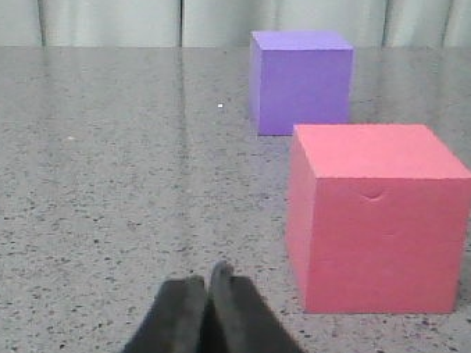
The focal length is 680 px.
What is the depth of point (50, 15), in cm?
68.6
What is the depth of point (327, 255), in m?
0.267
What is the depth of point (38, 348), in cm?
25.4
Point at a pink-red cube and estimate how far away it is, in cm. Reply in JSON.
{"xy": [378, 192], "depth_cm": 25.6}
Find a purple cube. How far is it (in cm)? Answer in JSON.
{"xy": [302, 70], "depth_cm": 44.7}
